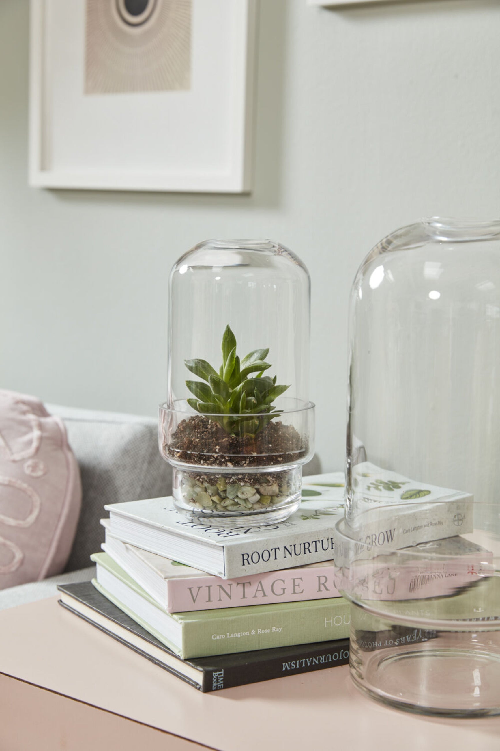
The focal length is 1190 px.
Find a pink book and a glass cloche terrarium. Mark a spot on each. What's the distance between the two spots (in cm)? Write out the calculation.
Pink book: pixel (211, 587), depth ≈ 95.4 cm
Glass cloche terrarium: pixel (238, 382), depth ≈ 101.8 cm
Difference in the image plane ≈ 16.5 cm
Depth difference = 101.8 − 95.4 = 6.4 cm
Straight-line distance = √(difference in the image plane² + depth difference²) = √(16.5² + 6.4²) = 17.7 cm
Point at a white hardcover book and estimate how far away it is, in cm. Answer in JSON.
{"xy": [239, 540], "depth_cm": 95.7}
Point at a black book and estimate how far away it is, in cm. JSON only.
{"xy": [202, 667], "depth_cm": 92.5}
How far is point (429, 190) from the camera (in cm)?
136.5
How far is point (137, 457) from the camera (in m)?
1.460
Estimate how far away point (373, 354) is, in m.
0.971
